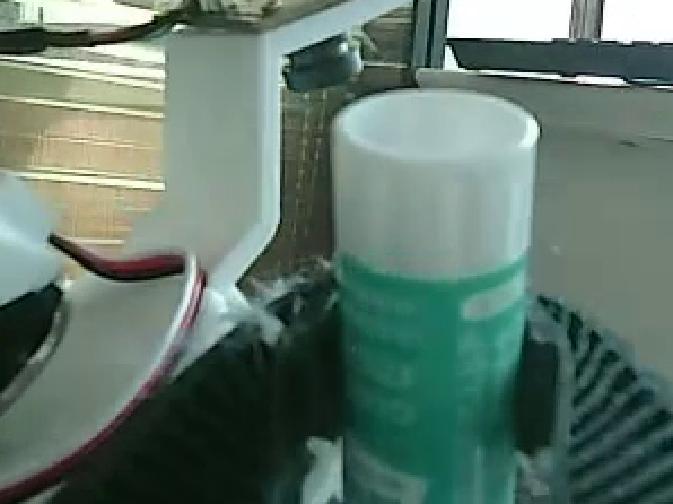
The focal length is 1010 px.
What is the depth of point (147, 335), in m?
0.152
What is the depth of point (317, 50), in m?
0.177
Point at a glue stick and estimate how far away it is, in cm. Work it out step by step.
Location: (432, 317)
Opposite edges: (344, 368), (516, 376)
Size in the image = sqrt((516 - 344)^2 + (376 - 368)^2) = 172 px
Actual size ≈ 1.9 cm
Distance from the camera = focal length * actual size / size in the image = 1010 * 1.9 / 172 = 11.2 cm
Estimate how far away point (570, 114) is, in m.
0.656
